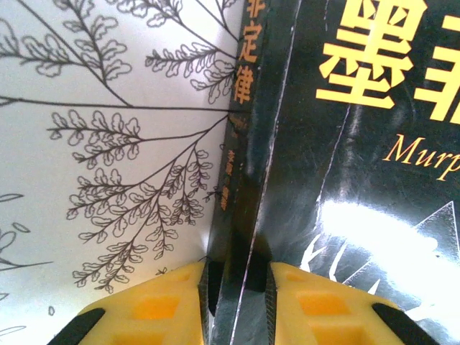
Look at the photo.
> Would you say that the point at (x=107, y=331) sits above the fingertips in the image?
No.
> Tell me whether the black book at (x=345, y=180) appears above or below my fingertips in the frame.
Above.
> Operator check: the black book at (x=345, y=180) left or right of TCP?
Right.
